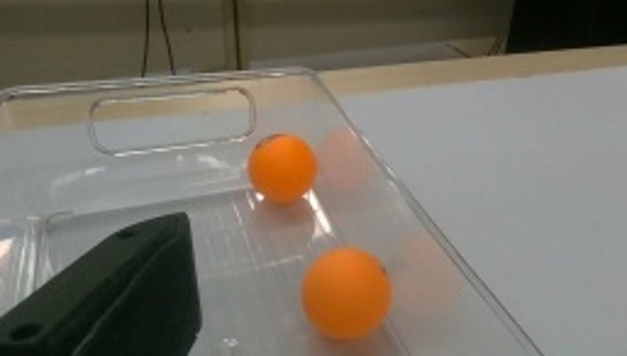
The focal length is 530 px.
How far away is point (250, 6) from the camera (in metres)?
1.542

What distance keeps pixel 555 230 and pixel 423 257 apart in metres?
0.155

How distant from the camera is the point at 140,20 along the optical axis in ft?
4.803

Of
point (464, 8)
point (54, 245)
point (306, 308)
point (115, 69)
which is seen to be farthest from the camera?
point (464, 8)

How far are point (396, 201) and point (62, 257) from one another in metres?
0.181

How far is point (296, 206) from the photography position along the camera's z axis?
1.081 ft

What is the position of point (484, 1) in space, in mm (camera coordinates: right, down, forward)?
(592, -613, 1793)

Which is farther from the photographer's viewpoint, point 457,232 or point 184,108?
point 184,108

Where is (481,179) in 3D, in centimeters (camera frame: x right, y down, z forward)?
(11.9, 0.1, 36.2)

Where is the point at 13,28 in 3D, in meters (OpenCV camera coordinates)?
(-0.704, -0.355, 1.383)

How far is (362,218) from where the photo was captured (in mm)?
323

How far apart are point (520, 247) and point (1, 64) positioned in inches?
57.03

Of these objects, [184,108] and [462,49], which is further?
[462,49]

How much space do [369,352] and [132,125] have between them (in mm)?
256

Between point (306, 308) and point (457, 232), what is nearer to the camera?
point (306, 308)

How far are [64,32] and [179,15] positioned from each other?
27.7 centimetres

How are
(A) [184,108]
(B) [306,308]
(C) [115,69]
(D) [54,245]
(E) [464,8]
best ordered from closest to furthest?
1. (B) [306,308]
2. (D) [54,245]
3. (A) [184,108]
4. (C) [115,69]
5. (E) [464,8]

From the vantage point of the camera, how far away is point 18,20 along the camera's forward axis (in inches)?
54.22

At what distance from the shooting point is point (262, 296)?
10.56 inches

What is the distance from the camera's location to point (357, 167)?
0.256 meters

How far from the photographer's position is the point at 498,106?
456mm

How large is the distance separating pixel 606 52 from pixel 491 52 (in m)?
1.312

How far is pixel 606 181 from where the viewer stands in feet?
1.191
